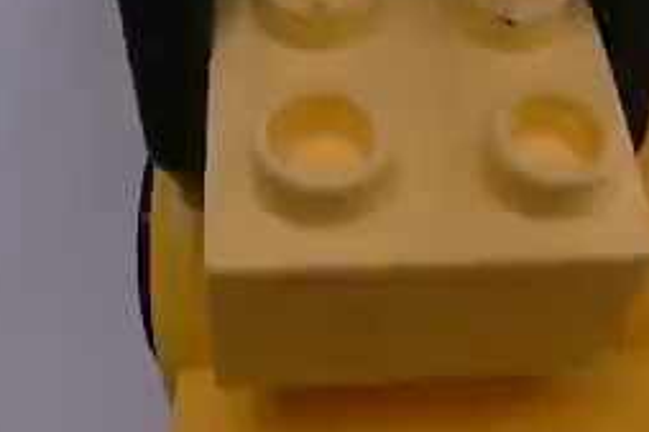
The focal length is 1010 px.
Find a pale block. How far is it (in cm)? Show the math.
Position in the image: (420, 131)
Opposite edges: (208, 150), (632, 150)
Span in pixels = 632 − 208 = 424 px
Physical span ≈ 3.3 cm
Distance = focal length × physical span ÷ span in pixels = 1010 × 3.3 ÷ 424 = 7.9 cm
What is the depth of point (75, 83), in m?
0.143
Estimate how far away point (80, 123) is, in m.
0.138
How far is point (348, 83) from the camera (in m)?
0.080
